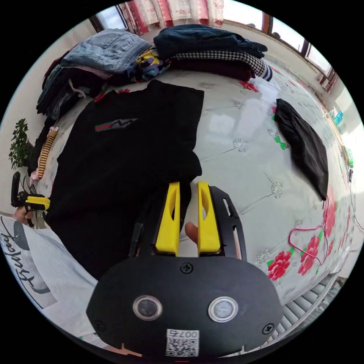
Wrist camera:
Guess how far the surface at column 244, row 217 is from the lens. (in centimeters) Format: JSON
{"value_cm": 19.9}
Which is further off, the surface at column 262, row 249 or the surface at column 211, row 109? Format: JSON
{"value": "surface at column 211, row 109"}
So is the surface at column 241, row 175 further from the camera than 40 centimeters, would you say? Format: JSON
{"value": false}
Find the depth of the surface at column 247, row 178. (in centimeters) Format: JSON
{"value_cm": 21.4}
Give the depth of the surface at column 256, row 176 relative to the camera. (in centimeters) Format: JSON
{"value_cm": 21.3}
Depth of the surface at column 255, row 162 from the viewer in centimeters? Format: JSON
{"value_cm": 21.9}
